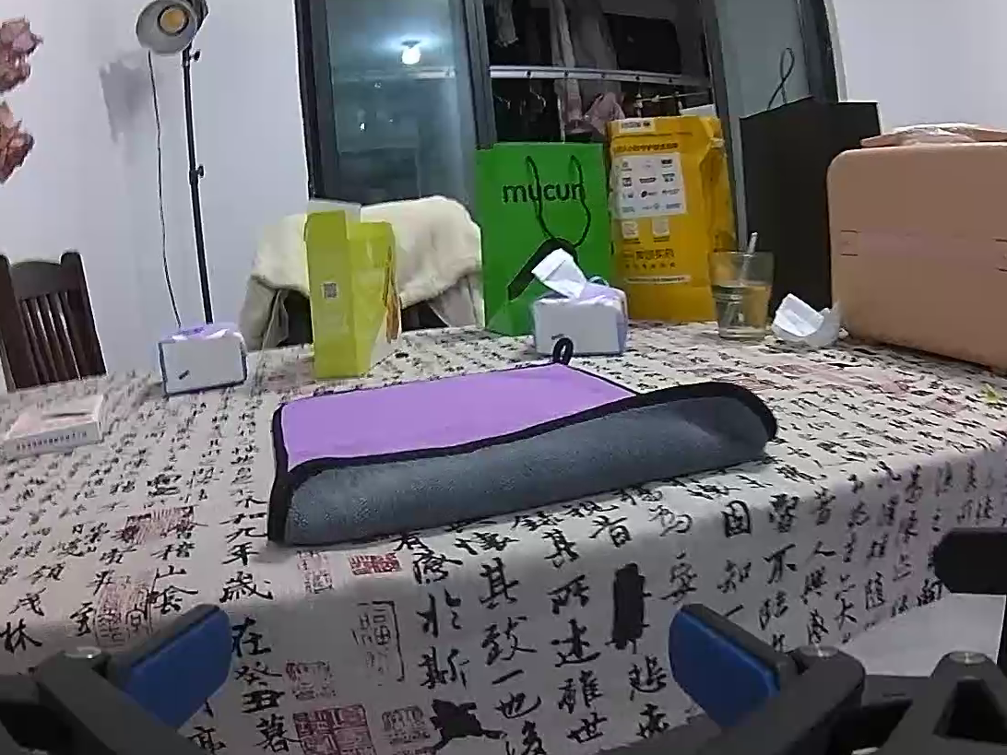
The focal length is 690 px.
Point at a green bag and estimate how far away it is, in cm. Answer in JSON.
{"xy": [539, 194], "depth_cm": 91.0}
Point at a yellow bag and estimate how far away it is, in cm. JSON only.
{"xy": [668, 165], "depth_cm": 91.3}
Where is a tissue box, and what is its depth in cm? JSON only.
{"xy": [207, 357], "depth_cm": 75.2}
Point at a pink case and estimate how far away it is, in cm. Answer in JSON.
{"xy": [954, 228], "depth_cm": 54.5}
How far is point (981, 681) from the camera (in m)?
0.07
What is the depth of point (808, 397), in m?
0.52
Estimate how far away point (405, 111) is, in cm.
231.4
